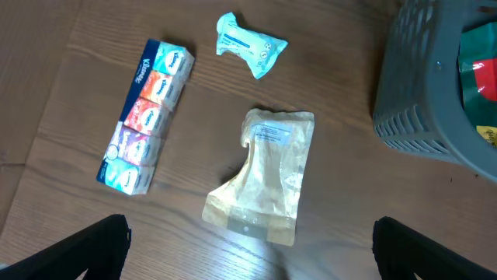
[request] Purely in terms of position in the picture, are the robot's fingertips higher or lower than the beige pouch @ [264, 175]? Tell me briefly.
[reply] The robot's fingertips are lower in the picture.
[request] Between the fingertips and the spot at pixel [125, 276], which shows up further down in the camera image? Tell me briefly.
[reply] The spot at pixel [125, 276] is further down in the camera image.
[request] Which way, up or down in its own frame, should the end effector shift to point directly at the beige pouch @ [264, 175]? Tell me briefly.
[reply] You'd move down.
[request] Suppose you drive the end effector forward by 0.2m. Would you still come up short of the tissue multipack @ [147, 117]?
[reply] Yes
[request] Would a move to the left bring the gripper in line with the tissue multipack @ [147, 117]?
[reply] Yes
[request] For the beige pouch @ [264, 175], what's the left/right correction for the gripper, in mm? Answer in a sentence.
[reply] With respect to the gripper tips, the lateral displacement of the beige pouch @ [264, 175] is 24mm to the right.
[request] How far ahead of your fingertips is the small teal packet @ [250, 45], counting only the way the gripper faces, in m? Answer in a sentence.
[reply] Along where the gripper points, the separation between its tips and the small teal packet @ [250, 45] is 0.385m.
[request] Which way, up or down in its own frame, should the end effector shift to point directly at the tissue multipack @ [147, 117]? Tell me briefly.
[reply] It's down in the gripper's frame.
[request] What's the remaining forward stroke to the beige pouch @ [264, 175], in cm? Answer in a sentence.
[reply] The forward offset of the beige pouch @ [264, 175] from the gripper's fingertips along the tool axis is 27.4cm.
